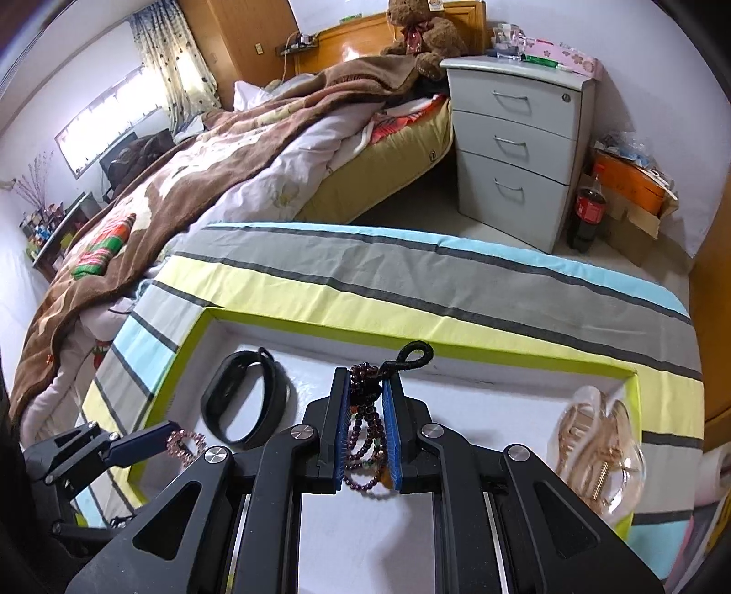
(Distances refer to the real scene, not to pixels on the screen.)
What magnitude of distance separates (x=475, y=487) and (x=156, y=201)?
3.463 feet

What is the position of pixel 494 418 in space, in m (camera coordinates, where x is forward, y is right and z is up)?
(0.129, 0.069, -0.059)

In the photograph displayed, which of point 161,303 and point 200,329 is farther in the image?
point 161,303

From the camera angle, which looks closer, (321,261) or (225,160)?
(321,261)

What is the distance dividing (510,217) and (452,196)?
0.297m

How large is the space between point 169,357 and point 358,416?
0.196m

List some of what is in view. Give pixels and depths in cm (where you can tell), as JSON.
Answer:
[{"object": "dark purple bead bracelet", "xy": [366, 439]}, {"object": "cola bottle", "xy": [590, 210], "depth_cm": 60.9}, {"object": "black wristband", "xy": [247, 402], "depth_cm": 16.6}, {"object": "pink rhinestone hair clip", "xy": [185, 446], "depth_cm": 13.0}]

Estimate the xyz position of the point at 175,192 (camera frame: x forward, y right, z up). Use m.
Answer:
(0.583, -0.501, 0.305)

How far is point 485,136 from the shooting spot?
65.2cm

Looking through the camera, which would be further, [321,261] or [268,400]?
[321,261]

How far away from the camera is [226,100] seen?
1.687m

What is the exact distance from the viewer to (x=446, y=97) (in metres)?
0.691

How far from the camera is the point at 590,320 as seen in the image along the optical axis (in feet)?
0.468

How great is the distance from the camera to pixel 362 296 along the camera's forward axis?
0.199 metres

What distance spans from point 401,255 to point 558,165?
0.678m

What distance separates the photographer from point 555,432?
0.110m

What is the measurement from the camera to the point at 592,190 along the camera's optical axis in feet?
1.933

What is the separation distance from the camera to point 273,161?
0.553 meters
